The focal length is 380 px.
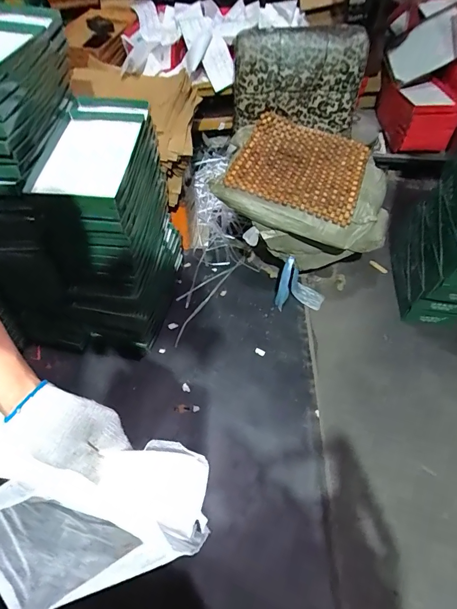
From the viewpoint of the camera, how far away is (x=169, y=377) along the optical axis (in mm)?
1310

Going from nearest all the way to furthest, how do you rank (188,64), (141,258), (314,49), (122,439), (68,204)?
(122,439)
(68,204)
(141,258)
(314,49)
(188,64)

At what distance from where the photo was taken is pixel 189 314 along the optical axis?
4.780ft

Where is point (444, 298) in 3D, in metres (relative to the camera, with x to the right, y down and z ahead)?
(0.710, -0.019, 1.236)

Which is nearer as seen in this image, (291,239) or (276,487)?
(276,487)

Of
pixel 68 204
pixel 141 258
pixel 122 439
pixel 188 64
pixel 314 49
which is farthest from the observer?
pixel 188 64

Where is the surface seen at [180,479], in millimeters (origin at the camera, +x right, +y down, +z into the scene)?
(-54, 196, 422)

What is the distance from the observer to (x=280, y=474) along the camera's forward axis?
1103 mm

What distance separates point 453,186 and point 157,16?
4.234ft

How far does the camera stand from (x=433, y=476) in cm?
109.3

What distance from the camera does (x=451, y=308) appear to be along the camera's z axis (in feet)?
4.268

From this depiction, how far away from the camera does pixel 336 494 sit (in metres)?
1.059

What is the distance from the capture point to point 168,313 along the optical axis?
144.6 centimetres

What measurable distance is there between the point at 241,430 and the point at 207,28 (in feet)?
4.764

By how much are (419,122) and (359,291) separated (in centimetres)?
84.0

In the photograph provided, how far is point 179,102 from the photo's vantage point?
4.523 ft

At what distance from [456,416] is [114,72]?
1.778 m

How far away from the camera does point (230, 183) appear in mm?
1221

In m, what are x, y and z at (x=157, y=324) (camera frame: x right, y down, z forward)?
(-0.266, 0.075, 1.409)

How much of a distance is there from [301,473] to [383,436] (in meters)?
0.293

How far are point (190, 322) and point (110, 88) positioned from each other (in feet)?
3.321

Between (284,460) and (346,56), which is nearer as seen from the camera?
(284,460)
